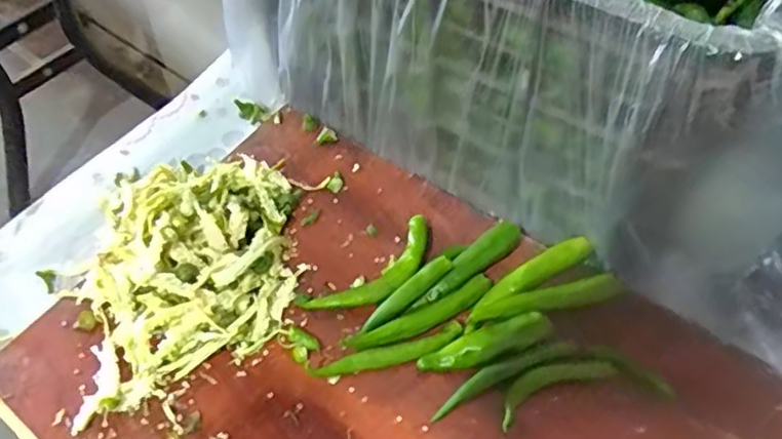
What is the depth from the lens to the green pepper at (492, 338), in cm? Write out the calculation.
Opposite edges: (417, 368), (550, 321)
Physical span parallel to the image plane: about 11.5 cm
Span in the image = sqrt((550 - 417)^2 + (368 - 321)^2) = 141 px
Focal length: about 620 px
Distance from the camera = focal length * physical span / span in the image = 620 * 11.5 / 141 = 50.6 cm
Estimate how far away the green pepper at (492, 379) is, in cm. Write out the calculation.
Opposite edges: (431, 418), (576, 347)
Physical span parallel to the image plane: about 12.9 cm
Span in the image = sqrt((576 - 431)^2 + (418 - 347)^2) = 161 px
Distance from the camera = focal length * physical span / span in the image = 620 * 12.9 / 161 = 49.7 cm
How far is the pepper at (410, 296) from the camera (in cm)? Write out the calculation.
Opposite edges: (362, 332), (448, 259)
Physical span parallel to the image plane: about 9.5 cm
Span in the image = sqrt((448 - 362)^2 + (332 - 259)^2) = 113 px
Distance from the camera = focal length * physical span / span in the image = 620 * 9.5 / 113 = 52.1 cm
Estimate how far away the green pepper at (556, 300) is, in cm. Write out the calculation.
Opposite edges: (468, 319), (622, 282)
Physical span parallel to the image plane: about 13.5 cm
Span in the image = sqrt((622 - 468)^2 + (319 - 282)^2) = 158 px
Distance from the camera = focal length * physical span / span in the image = 620 * 13.5 / 158 = 53.0 cm
